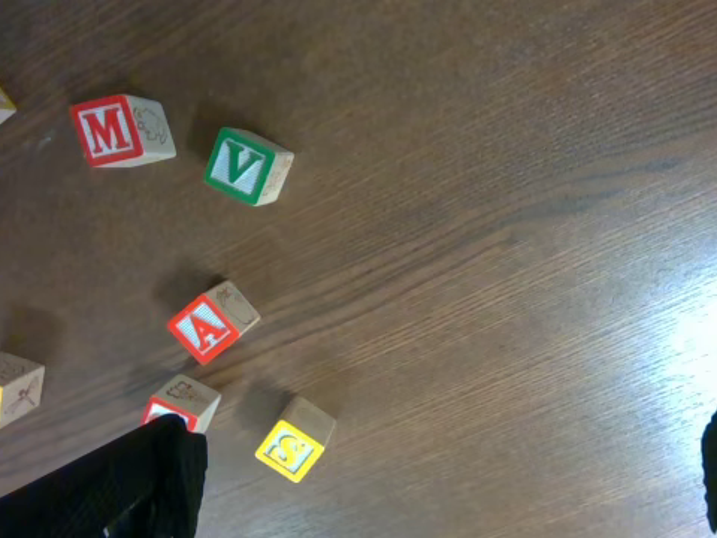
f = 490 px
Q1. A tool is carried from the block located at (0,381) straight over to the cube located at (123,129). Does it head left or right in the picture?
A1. right

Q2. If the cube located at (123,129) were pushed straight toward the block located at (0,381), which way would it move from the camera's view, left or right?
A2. left

